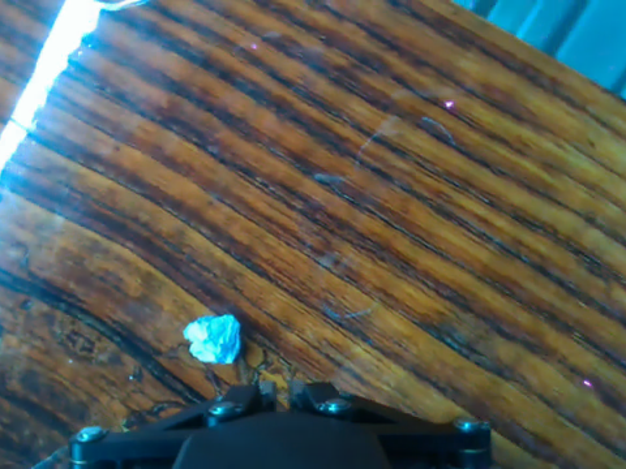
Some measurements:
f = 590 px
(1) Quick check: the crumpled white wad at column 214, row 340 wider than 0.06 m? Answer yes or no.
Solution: No.
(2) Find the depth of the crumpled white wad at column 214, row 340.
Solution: 0.340 m.
